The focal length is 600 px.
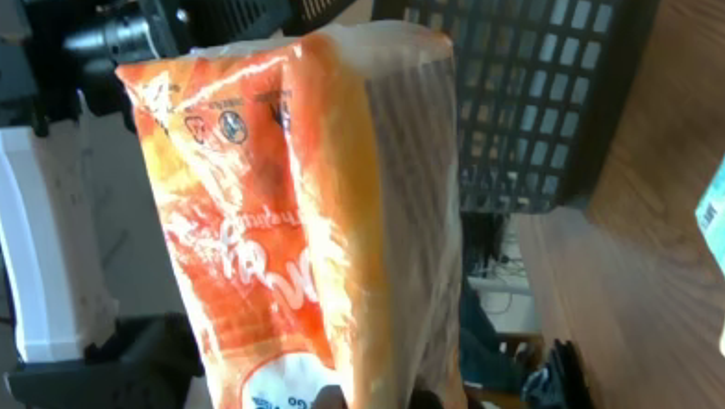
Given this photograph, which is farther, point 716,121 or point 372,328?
point 716,121

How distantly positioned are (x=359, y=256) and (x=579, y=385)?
1.882 feet

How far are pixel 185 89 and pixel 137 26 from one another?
342 mm

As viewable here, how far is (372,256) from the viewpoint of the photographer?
8.2 cm

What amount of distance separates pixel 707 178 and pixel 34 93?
48.3cm

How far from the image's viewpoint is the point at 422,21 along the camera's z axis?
56.1cm

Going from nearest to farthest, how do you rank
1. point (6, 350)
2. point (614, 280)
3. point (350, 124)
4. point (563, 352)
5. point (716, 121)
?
point (350, 124)
point (716, 121)
point (614, 280)
point (563, 352)
point (6, 350)

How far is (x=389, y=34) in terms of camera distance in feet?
0.291

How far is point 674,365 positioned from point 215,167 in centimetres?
44.8

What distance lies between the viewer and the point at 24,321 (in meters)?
0.468

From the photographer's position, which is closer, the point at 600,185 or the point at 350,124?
the point at 350,124

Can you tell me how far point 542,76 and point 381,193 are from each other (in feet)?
1.806

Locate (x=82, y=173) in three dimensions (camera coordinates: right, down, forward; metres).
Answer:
(-0.216, -0.024, 0.476)

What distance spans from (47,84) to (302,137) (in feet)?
1.344

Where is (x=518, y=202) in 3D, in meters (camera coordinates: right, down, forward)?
(0.173, -0.002, 0.654)

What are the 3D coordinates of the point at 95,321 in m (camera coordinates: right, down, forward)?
(-0.211, 0.092, 0.487)

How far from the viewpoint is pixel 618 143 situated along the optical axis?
1.983 ft

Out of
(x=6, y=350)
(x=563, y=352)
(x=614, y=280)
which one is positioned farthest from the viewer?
(x=6, y=350)

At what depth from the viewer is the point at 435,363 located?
0.097 metres

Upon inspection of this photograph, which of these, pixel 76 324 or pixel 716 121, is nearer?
pixel 716 121

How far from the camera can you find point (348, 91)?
0.079 meters

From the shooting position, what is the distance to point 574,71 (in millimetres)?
585

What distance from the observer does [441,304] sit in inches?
3.84
